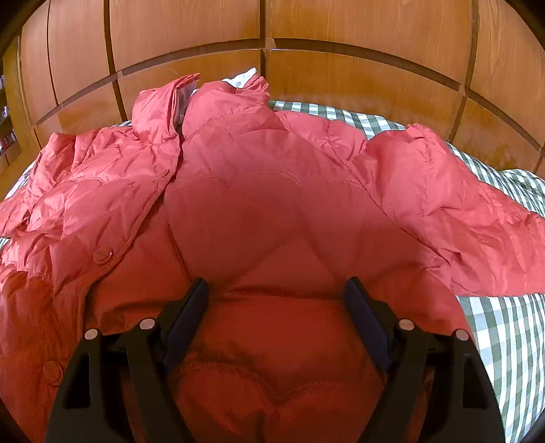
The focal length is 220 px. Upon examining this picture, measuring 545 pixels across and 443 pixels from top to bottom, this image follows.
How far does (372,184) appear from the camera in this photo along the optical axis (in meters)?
0.158

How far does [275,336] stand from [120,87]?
64.7 centimetres

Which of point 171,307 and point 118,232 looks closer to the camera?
point 171,307

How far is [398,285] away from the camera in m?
0.103

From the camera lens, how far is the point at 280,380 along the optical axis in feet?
0.240

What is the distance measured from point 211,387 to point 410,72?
0.499 metres

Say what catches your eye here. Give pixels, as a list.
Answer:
- small red puffer jacket (261, 210)
- green-and-white checked bedcover (514, 343)
- shelf niche (4, 133)

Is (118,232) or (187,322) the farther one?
(118,232)

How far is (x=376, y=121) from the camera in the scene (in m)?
0.315

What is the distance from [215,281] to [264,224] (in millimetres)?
44

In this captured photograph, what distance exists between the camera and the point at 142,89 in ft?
1.278

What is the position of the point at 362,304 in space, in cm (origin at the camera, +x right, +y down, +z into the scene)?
(3.8, 3.5, 8.0)

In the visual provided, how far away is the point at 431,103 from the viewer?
0.983ft

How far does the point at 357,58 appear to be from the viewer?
28.6 centimetres

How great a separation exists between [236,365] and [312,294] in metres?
0.053

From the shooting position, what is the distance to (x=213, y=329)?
0.090 metres

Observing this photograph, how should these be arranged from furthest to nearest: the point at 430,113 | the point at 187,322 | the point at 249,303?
the point at 430,113 > the point at 249,303 > the point at 187,322

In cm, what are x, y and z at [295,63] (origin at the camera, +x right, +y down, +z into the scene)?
(4.4, -29.7, 32.3)
